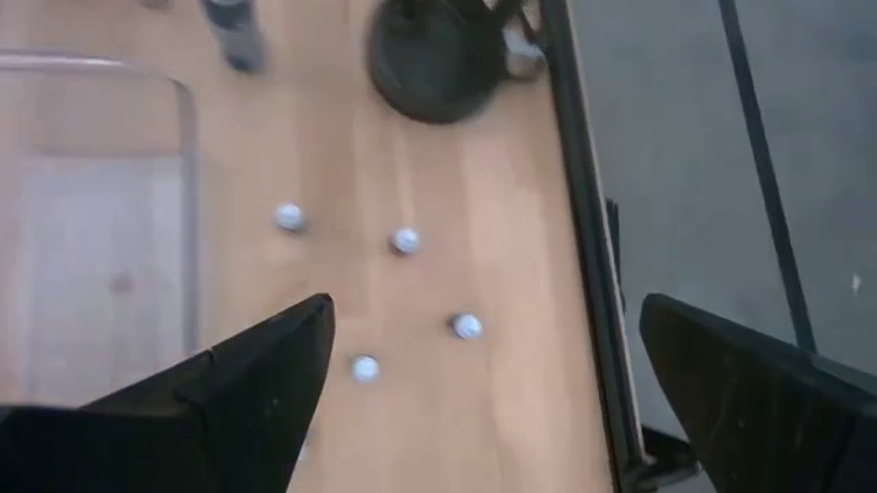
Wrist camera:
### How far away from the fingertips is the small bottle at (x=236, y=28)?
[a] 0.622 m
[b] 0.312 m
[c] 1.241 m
b

